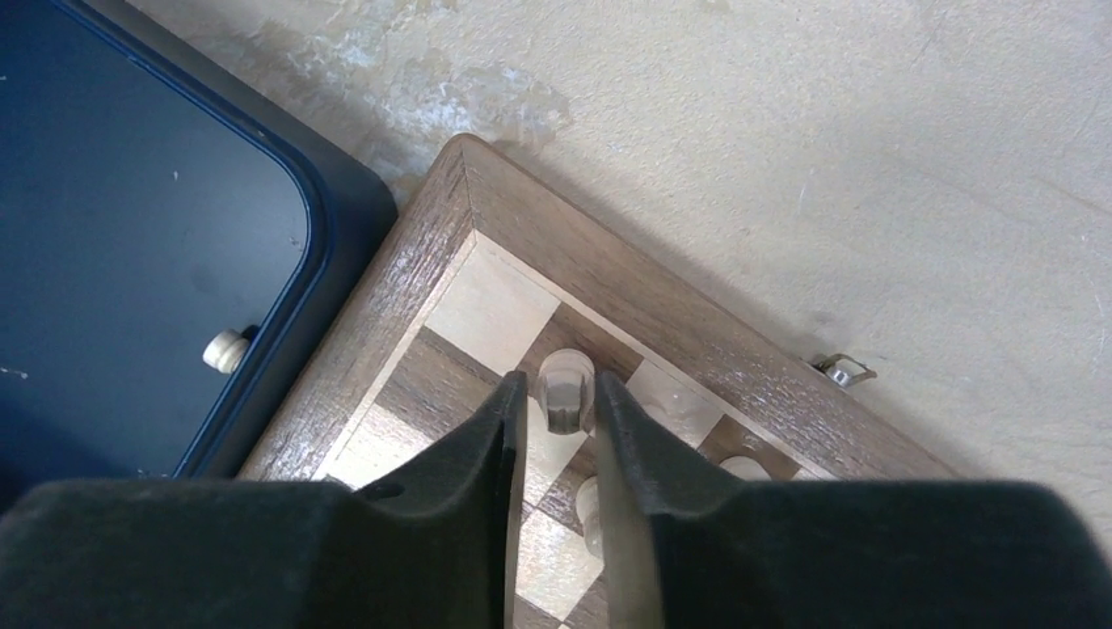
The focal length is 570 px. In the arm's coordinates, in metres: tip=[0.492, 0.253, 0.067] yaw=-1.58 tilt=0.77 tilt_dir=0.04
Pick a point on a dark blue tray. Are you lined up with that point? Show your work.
Dark blue tray: pixel (194, 222)
Where the gripper would land if lowered straight down: (563, 368)
Error right in the picture ≈ -0.128 m
Error up in the picture ≈ 0.045 m
Picture right, in the arm's axes = (cos(yaw), sin(yaw)) = (cos(-1.58), sin(-1.58)) = (-0.009, -1.000)
Picture up, in the arm's axes = (-sin(yaw), cos(yaw)) = (1.000, -0.009)
Move = error right * picture right + error up * picture up = -0.128 * (-0.009, -1.000) + 0.045 * (1.000, -0.009) = (0.046, 0.128) m
Target = tip + move = (0.492, 0.253) + (0.046, 0.128) = (0.538, 0.381) m
Distance to move = sqrt(0.046^2 + 0.128^2) = 0.136 m
Lined up (within 0.02 m)? 0.136 >= 0.02, so no
